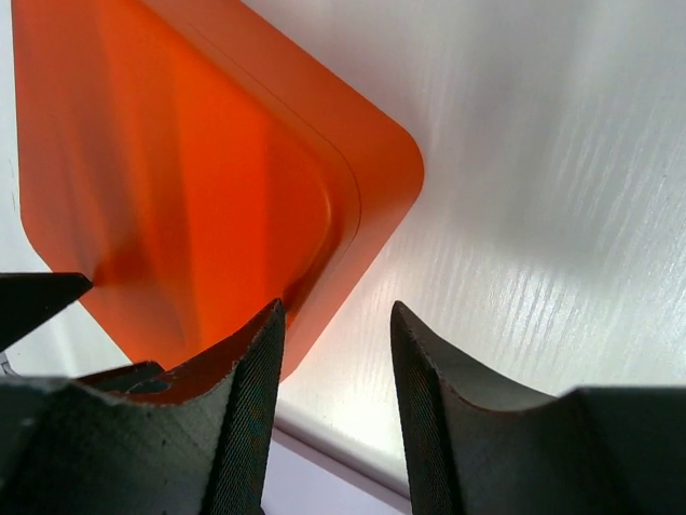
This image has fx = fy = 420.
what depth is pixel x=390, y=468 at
9.8 inches
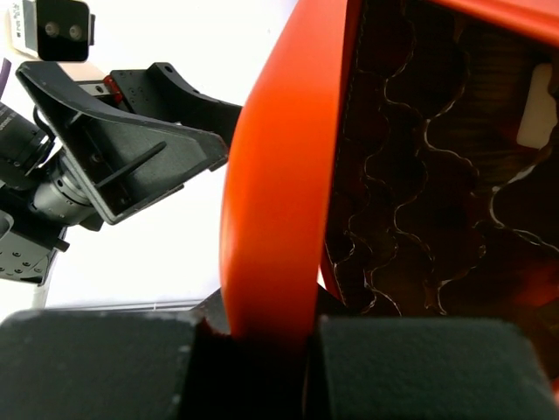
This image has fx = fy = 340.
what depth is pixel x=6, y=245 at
11.0 inches
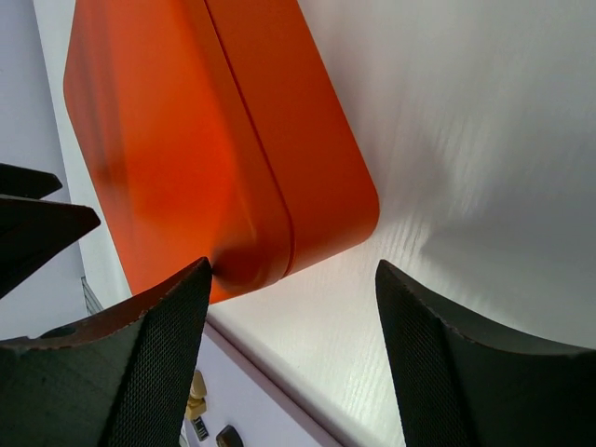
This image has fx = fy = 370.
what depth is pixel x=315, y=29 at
6.4 inches
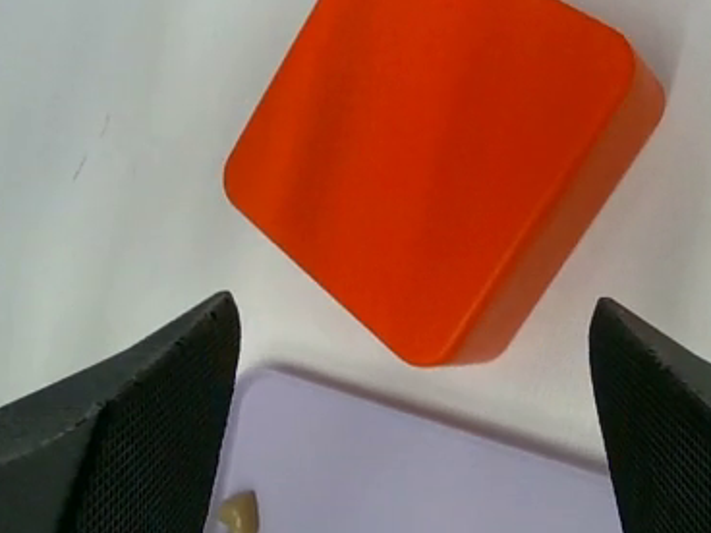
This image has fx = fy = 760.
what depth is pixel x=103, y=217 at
23.7 inches
